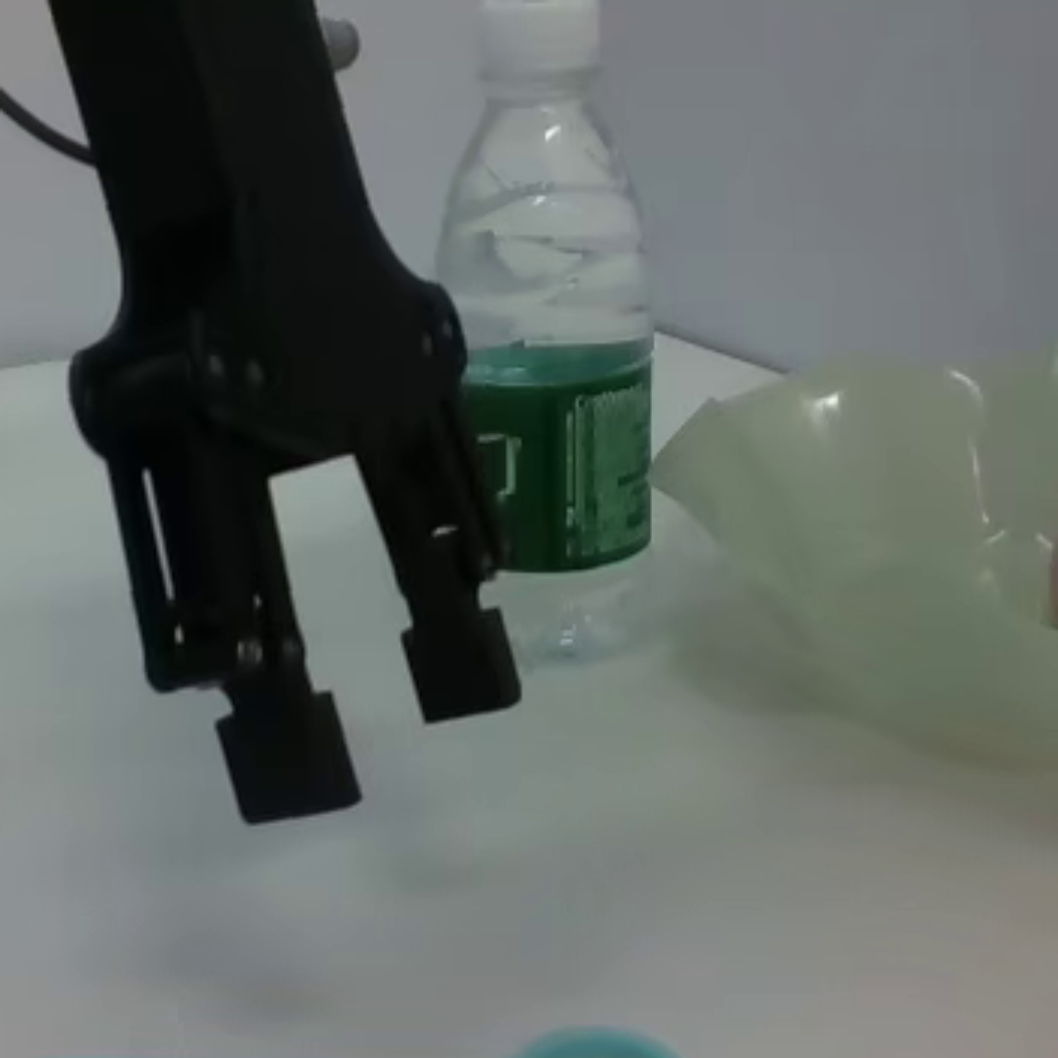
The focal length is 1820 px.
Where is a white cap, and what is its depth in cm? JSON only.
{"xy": [532, 37], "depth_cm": 45.7}
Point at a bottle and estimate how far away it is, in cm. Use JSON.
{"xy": [544, 272], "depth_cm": 47.2}
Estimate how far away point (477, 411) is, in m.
0.489
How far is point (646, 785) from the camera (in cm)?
44.9
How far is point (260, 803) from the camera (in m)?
0.336
